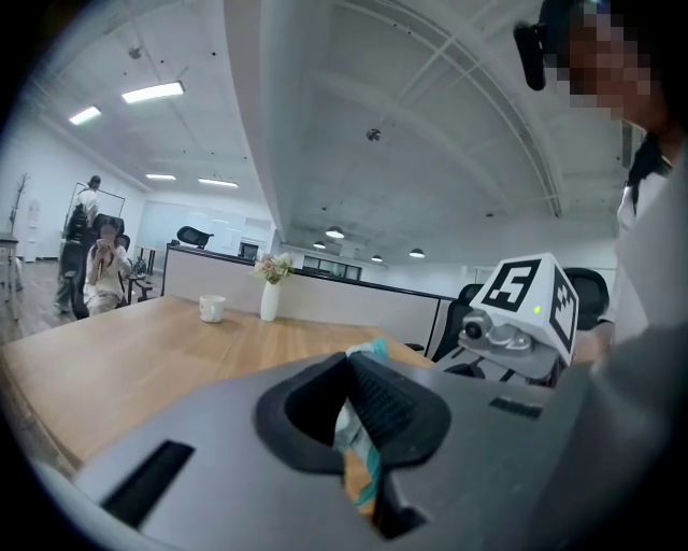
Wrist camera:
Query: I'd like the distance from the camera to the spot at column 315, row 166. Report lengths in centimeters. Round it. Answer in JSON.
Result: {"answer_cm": 320}
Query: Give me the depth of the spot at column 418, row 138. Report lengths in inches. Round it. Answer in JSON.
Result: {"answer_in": 83}
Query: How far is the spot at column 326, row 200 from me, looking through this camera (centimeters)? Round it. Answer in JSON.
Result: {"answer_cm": 448}
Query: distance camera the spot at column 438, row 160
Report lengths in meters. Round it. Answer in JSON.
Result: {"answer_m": 2.46}
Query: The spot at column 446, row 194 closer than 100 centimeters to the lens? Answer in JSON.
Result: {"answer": false}
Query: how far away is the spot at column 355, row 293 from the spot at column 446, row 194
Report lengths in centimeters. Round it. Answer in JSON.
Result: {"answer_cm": 389}
